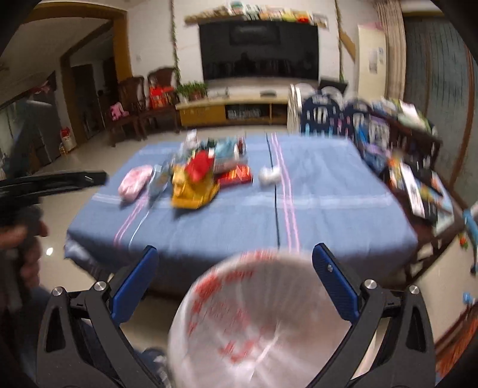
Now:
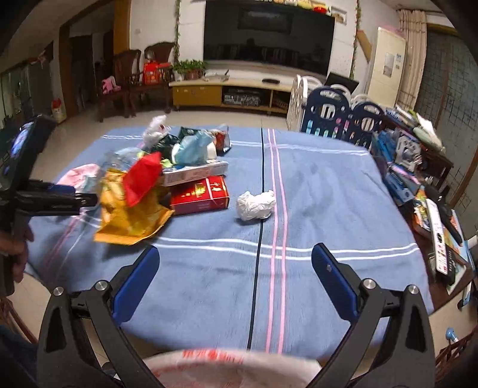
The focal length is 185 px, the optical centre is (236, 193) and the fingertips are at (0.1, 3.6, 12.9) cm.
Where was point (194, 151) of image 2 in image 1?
[227, 151]
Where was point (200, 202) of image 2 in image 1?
[234, 180]
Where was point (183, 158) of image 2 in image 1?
[221, 155]
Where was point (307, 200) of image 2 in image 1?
[302, 173]
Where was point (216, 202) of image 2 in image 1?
[244, 180]
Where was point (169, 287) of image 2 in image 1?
[225, 225]
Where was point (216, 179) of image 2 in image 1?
[242, 167]
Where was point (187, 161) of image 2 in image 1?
[224, 157]
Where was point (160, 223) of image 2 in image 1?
[212, 193]
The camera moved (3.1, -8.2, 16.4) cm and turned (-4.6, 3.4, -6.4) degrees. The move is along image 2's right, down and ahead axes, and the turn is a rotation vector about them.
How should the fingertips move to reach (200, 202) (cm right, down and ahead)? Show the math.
Same point in image 1: (234, 180)
Lens distortion: small
Without the rotation = (234, 180) rotated by (4.6, -3.4, 6.4) degrees = (225, 164)
Parallax in y = 164 - 202 = -38 px
Pixels from centre = 164 - 193 = -29 px
Depth = (focal length * move down - pixels from centre * move ahead) / parallax = (185 * (-8.2) - (-29) * 16.4) / (-38) = (-1517 - (-475.6)) / (-38) = -1041.4 / (-38) = 27.4 cm
Right of the camera: about -5.5 cm
Down from the camera: about 1.3 cm
From the fingertips = (right, down, depth) - fingertips = (-5.5, 1.3, 27.4) - (0.1, 3.6, 12.9) = (-5.6, -2.3, 14.5) cm
If I closed now, would that point be between the fingertips? no
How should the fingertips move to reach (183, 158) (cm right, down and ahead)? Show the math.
Same point in image 1: (221, 155)
Lens distortion: small
Without the rotation = (221, 155) rotated by (4.6, -3.4, 6.4) degrees = (215, 137)
Parallax in x = 215 - 183 = 32 px
Pixels from centre = 215 - 236 = -21 px
Depth = (focal length * move right - pixels from centre * move ahead) / parallax = (185 * 3.1 - (-21) * 16.4) / 32 = (573.5 - (-344.4)) / 32 = 917.9 / 32 = 28.7 cm
Right of the camera: about -8.7 cm
Down from the camera: about -5.7 cm
From the fingertips = (right, down, depth) - fingertips = (-8.7, -5.7, 28.7) - (0.1, 3.6, 12.9) = (-8.8, -9.3, 15.8) cm
If I closed now, would that point be between the fingertips? no
